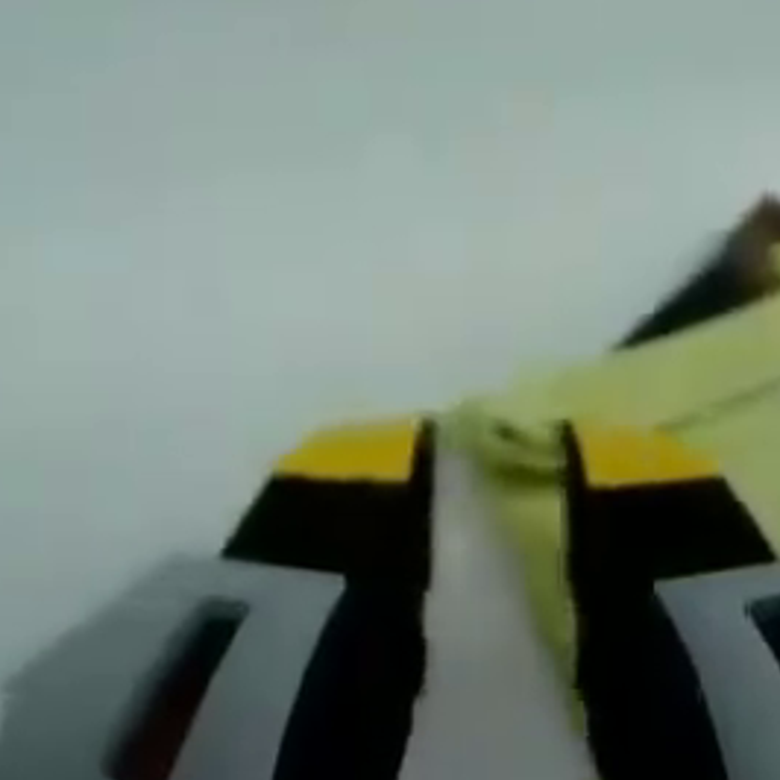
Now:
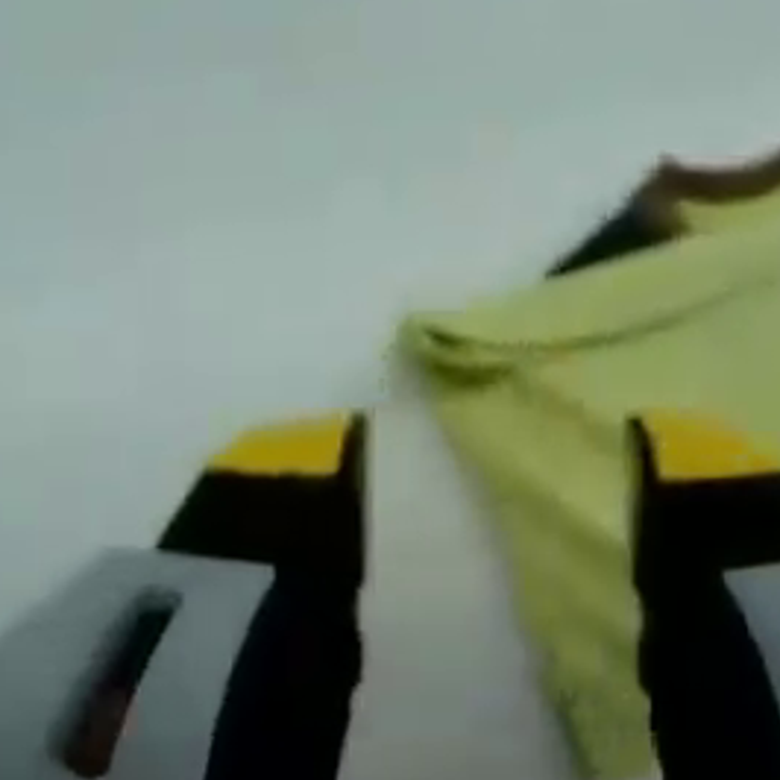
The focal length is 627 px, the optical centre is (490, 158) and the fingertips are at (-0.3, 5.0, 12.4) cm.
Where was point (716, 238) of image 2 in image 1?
out of view
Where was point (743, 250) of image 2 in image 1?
out of view
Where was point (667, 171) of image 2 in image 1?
[766, 209]
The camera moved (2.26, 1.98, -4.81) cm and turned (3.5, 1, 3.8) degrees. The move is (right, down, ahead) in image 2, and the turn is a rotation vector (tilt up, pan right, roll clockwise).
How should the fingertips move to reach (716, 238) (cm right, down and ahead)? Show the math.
Match in image 1: out of view, so can't triangulate
Depth ≈ 25.8 cm
Right of the camera ≈ 9.8 cm
Down from the camera ≈ 3.5 cm
From the fingertips = (right, down, depth) - fingertips = (9.8, 3.5, 25.8) - (-0.3, 5.0, 12.4) = (10.1, -1.5, 13.4) cm
Between the fingers? no
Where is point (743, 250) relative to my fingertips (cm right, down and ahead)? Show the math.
Match in image 1: out of view, so can't triangulate
Depth ≈ 26.1 cm
Right of the camera ≈ 11.3 cm
Down from the camera ≈ 4.1 cm
From the fingertips = (right, down, depth) - fingertips = (11.3, 4.1, 26.1) - (-0.3, 5.0, 12.4) = (11.6, -0.9, 13.7) cm
Between the fingers? no
